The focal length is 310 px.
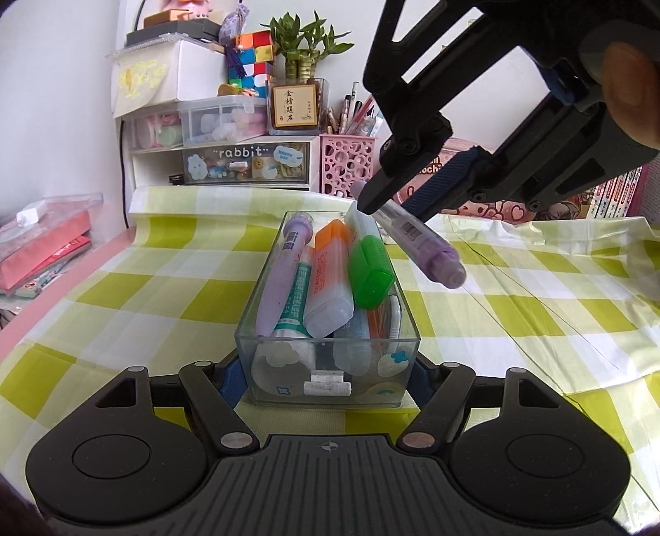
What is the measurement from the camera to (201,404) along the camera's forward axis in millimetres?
71

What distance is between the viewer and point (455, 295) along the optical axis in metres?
0.225

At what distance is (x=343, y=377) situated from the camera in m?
0.117

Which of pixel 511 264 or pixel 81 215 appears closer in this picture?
pixel 511 264

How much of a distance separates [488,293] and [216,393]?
221 mm

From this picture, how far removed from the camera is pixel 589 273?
0.269m

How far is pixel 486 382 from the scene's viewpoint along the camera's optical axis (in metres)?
0.086

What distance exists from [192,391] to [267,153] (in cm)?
27.3

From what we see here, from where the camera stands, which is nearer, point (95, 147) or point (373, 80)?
point (373, 80)

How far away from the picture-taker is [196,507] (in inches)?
1.53

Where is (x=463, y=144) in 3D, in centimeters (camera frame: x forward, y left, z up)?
(34.5, -17.2, 17.3)

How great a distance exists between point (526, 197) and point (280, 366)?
4.98 inches

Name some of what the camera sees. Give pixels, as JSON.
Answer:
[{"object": "glass pot", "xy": [297, 103]}, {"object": "orange highlighter", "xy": [330, 272]}, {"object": "purple novelty pen", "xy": [276, 280]}, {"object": "purple-and-clear pen", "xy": [429, 248]}, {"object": "teal-and-white tube", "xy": [295, 305]}, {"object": "green-capped marker", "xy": [369, 272]}]

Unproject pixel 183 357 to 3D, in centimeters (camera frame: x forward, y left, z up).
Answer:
(15.7, 8.3, -4.5)

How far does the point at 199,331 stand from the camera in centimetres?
17.8

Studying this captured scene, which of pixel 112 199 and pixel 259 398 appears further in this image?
pixel 112 199

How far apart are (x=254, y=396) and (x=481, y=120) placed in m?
0.479

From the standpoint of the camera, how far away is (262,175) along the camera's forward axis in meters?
0.307
